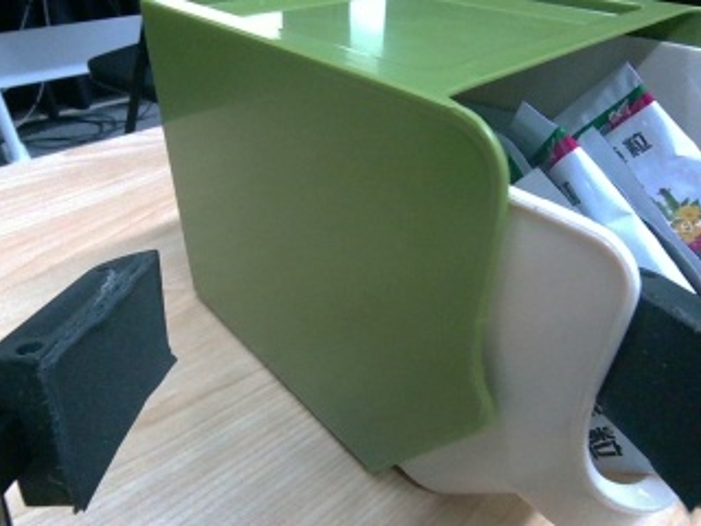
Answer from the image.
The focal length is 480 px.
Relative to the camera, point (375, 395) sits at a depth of 137mm.
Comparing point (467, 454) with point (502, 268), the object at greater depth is point (467, 454).
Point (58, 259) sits 241mm from the camera.
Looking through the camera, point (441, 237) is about 94mm away.
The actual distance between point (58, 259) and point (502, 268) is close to 237mm.
